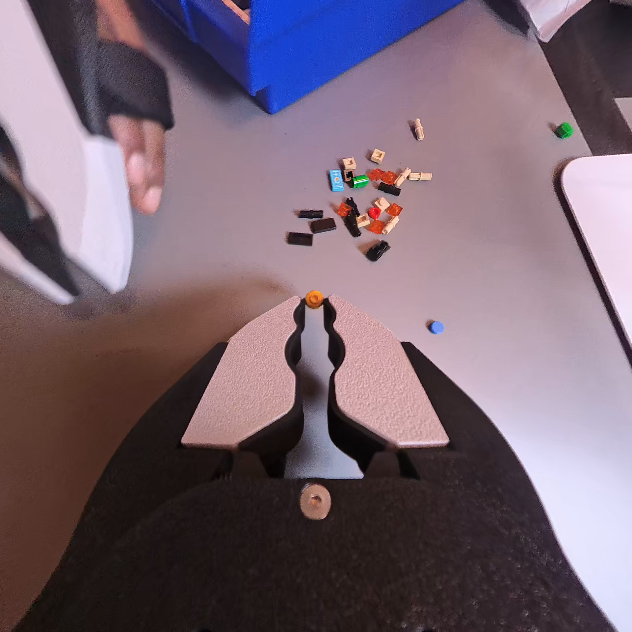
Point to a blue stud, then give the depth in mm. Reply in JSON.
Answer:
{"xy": [436, 327], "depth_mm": 167}

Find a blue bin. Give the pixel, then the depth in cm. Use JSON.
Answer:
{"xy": [307, 51], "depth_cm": 17.7}

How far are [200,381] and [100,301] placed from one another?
0.412 feet

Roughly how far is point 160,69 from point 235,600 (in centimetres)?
17.1

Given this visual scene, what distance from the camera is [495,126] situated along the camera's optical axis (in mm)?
218

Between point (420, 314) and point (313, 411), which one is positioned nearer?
point (313, 411)

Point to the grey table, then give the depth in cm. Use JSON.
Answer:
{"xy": [205, 191], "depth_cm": 18.3}

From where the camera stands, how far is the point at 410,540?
0.146 feet

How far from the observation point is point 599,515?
0.149 metres

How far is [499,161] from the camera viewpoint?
0.685ft

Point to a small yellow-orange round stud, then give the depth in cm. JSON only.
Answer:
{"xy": [314, 299], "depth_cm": 14.0}

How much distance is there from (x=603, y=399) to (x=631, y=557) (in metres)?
0.083

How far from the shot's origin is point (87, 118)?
0.276 ft

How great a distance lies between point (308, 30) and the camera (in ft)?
0.542

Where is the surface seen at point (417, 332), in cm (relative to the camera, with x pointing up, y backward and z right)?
(-1.1, -16.9, 6.5)

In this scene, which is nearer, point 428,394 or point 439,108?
point 428,394

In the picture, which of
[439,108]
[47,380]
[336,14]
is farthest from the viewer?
[439,108]

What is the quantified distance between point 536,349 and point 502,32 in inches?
11.74

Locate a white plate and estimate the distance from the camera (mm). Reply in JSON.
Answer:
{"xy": [608, 239], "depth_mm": 193}

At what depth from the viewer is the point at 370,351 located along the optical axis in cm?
9.1

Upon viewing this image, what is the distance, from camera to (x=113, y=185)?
0.097 metres

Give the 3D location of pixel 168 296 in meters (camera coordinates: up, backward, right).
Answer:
(0.012, -0.162, -0.090)
